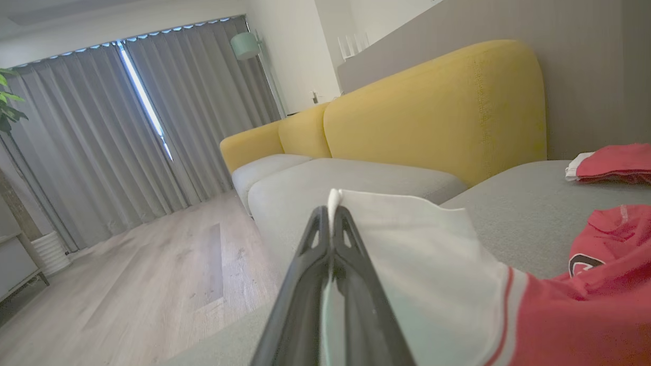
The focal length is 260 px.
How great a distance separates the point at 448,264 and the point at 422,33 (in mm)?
1267

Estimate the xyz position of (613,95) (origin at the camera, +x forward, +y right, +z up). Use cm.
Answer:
(63.9, 76.2, 23.5)

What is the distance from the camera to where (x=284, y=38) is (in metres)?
2.487

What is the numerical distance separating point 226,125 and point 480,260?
3644mm

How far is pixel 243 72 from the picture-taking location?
3.425m

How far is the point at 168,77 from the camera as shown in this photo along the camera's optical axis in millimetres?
3114

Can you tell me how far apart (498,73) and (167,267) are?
194.3 cm

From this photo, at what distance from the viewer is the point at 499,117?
0.697 meters

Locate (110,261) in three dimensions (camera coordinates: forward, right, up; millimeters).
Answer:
(2113, -1807, -662)

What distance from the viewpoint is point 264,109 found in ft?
11.736

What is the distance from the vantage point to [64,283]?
1.945 metres

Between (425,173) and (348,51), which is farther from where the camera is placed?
(348,51)

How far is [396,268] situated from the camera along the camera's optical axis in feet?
0.359

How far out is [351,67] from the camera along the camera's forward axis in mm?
1708

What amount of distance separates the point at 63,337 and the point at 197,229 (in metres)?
1.141

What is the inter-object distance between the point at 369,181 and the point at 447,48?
0.676 metres

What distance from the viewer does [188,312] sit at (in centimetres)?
109.7

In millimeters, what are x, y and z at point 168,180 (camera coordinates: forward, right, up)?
(3243, -1963, 26)

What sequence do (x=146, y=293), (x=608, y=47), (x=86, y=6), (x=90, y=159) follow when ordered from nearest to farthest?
1. (x=608, y=47)
2. (x=146, y=293)
3. (x=86, y=6)
4. (x=90, y=159)

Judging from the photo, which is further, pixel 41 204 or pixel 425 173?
pixel 41 204

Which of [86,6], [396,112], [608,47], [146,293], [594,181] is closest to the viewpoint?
[594,181]

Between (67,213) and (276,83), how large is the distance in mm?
2847
